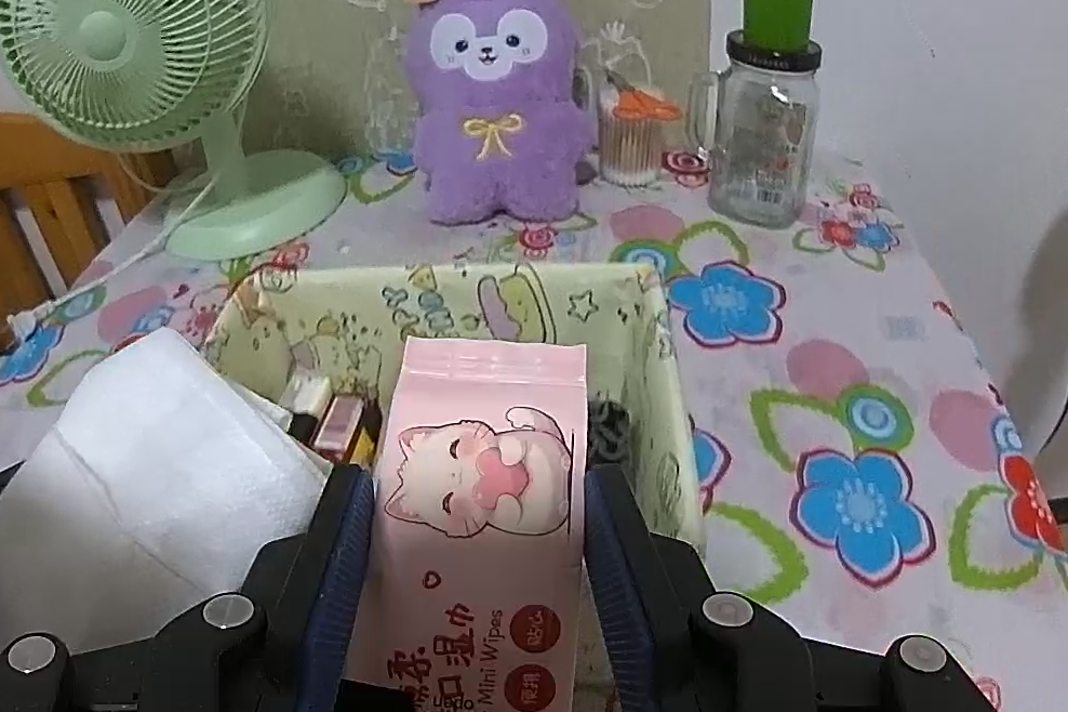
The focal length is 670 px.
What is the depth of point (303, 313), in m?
0.315
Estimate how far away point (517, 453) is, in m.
0.123
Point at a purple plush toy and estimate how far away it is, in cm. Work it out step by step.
Position in the image: (490, 55)
Opposite edges: (418, 97), (572, 80)
Apparent size = sqrt((572 - 418)**2 + (97 - 80)**2) = 155 px
True size ~ 12.0 cm
Depth = focal length * true size / apparent size = 670 * 12.0 / 155 = 51.9 cm
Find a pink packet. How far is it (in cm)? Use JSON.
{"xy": [466, 622], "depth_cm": 10.8}
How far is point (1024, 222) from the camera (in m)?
0.560
